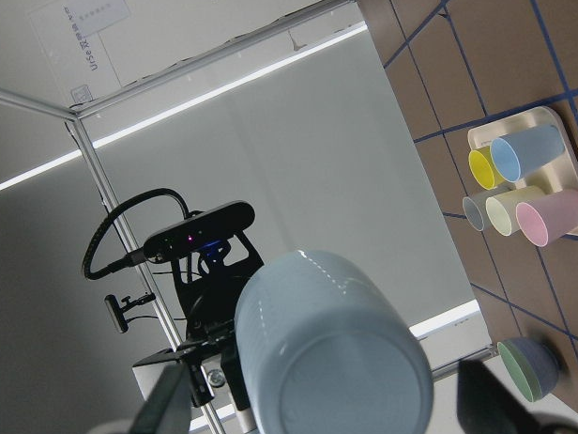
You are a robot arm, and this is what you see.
1. Would pixel [165, 161] be more than 590 centimetres from the camera in this shot?
no
2. How far is it from pixel [48, 112] over to pixel [542, 367]? Give it in cm. A rough figure will do. Write numbers in words.
one hundred thirty-nine centimetres
3. Find the depth of pixel [497, 416]. Give it in cm. A rough figure will do. Write numbers in words.
twelve centimetres
4. From the camera, how far is pixel [542, 367]? Give it in cm. A rough figure will do. Write numbers in words.
one hundred centimetres
